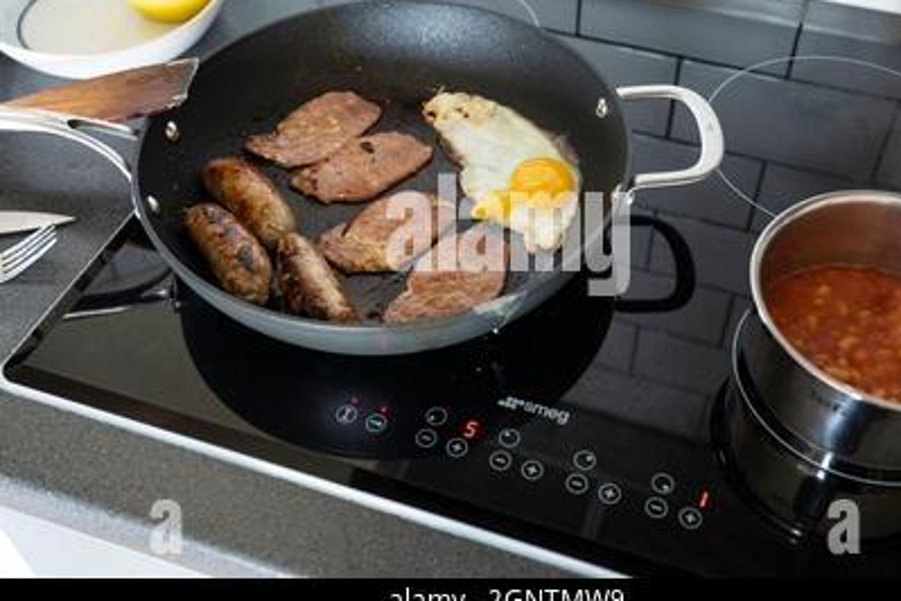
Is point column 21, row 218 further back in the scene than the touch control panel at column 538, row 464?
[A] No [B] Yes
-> B
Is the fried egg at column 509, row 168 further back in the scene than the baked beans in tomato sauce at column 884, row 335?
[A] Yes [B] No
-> A
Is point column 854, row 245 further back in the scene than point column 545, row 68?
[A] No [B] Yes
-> A
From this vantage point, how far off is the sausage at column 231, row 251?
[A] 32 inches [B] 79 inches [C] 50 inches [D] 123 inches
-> A
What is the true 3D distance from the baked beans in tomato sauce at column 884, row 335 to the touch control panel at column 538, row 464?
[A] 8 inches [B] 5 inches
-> A
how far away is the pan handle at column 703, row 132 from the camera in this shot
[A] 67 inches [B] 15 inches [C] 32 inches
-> C
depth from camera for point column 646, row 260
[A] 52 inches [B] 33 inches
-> B
